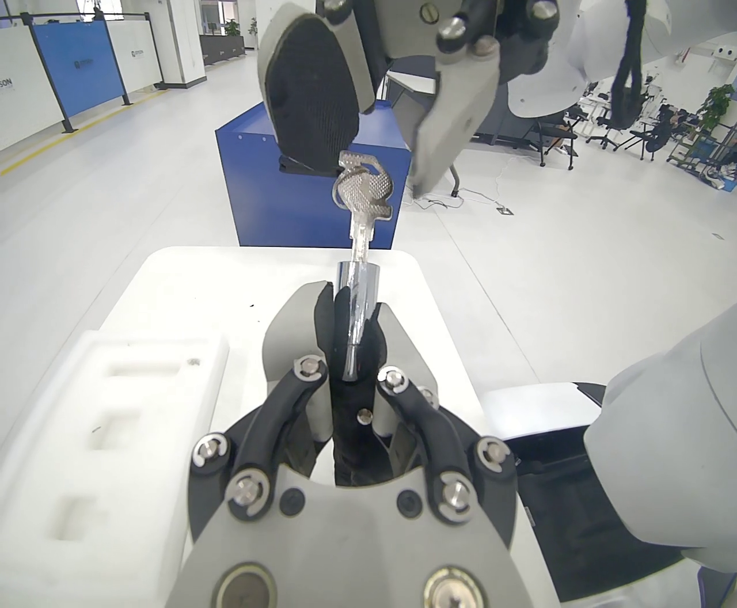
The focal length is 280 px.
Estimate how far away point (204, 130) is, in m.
3.058
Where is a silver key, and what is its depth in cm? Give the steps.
Pixel: (361, 190)
Edges: (359, 261), (364, 154)
Apparent size = sqrt((364 - 359)^2 + (261 - 154)^2) = 107 px
True size ≈ 4.7 cm
Distance from the camera = focal length * true size / apparent size = 280 * 4.7 / 107 = 12.3 cm
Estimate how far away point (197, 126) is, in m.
3.173
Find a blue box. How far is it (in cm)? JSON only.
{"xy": [277, 208], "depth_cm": 64.5}
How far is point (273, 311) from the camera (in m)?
0.502
